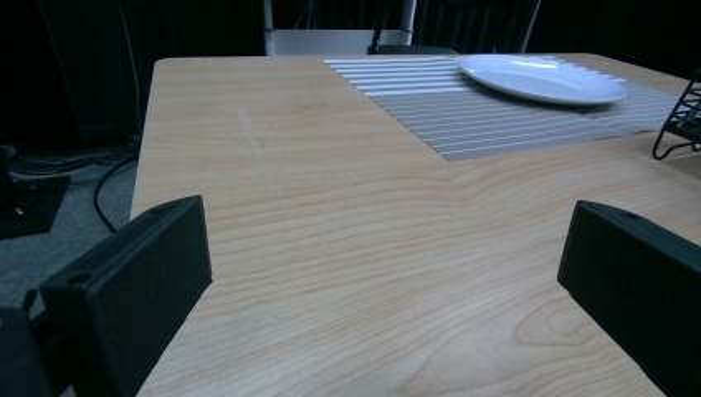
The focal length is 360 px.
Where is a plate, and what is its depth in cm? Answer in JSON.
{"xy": [543, 78], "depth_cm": 49.6}
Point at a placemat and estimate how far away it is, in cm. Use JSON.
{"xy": [496, 124], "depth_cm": 35.2}
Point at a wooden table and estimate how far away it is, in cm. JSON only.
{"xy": [314, 205], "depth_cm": 21.9}
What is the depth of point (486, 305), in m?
0.165
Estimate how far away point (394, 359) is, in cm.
13.9
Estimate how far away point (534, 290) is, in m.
0.175
